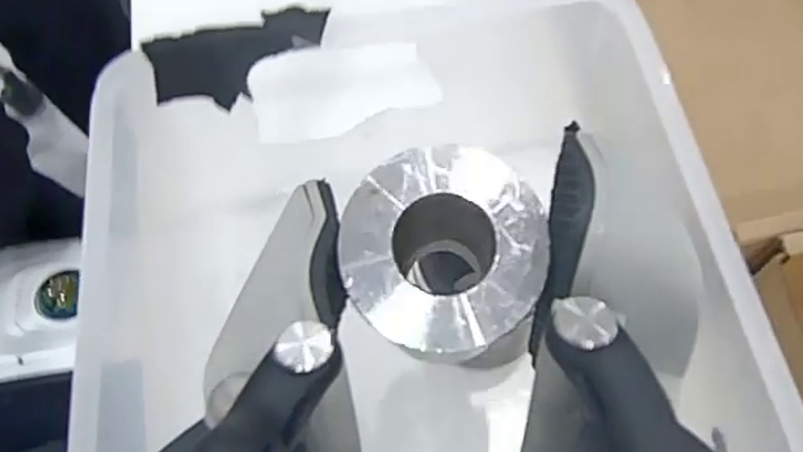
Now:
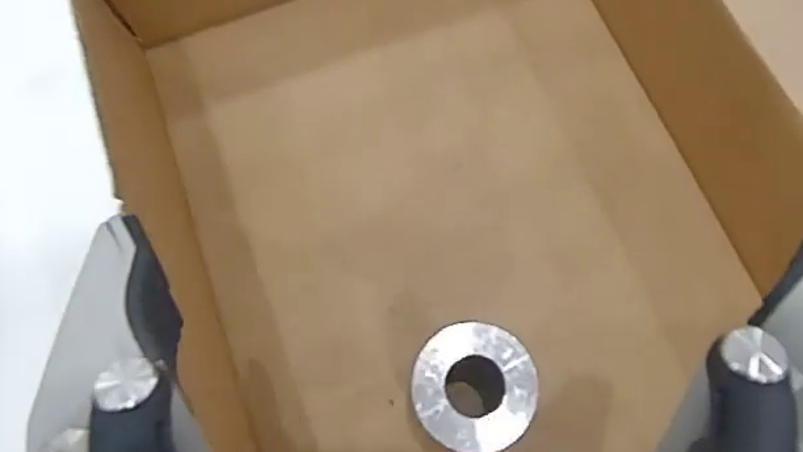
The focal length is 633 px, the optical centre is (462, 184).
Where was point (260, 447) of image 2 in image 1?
hidden
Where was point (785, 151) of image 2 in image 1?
out of view
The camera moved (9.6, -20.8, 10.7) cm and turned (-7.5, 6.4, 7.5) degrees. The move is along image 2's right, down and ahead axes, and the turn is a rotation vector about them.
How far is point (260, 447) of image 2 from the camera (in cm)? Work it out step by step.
Match in image 1: hidden, so can't triangulate
Estimated depth ≈ 22.3 cm
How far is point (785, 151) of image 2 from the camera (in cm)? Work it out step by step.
Match in image 1: out of view, so can't triangulate
Estimated depth ≈ 21.5 cm
